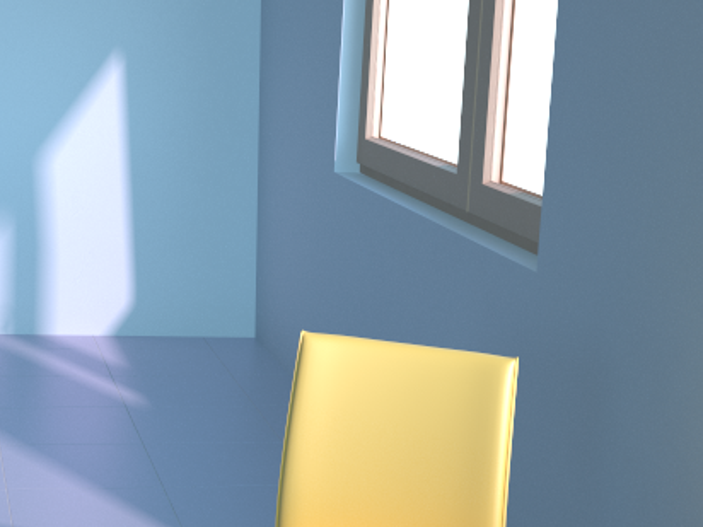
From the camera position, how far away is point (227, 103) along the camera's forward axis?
5307 millimetres

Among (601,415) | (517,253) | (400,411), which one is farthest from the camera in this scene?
(517,253)

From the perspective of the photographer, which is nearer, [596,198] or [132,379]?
[596,198]

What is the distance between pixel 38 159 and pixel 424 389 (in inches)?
120

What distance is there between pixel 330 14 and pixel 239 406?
119 centimetres

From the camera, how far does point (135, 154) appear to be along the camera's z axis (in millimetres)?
5226

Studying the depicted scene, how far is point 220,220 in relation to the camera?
17.5ft

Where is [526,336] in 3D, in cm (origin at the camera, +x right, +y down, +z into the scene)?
(34, 14, 305)

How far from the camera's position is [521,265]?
10.1 ft

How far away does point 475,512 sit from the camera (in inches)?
92.1

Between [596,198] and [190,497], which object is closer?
[596,198]

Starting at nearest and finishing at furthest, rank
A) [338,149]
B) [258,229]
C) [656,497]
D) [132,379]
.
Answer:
1. [656,497]
2. [338,149]
3. [132,379]
4. [258,229]

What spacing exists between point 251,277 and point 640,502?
2913mm

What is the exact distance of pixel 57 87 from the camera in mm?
5136

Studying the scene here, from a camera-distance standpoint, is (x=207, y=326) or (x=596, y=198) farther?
(x=207, y=326)

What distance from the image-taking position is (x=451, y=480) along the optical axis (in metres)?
2.36

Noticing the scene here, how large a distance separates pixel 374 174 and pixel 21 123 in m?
1.48

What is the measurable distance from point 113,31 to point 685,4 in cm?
306

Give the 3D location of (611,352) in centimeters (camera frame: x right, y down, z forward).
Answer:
(44, 15, 270)

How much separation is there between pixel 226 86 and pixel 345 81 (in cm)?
104

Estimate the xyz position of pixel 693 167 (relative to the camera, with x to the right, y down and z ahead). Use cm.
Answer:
(52, -15, 243)

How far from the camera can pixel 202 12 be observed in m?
5.26

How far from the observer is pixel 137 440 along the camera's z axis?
4.10 metres
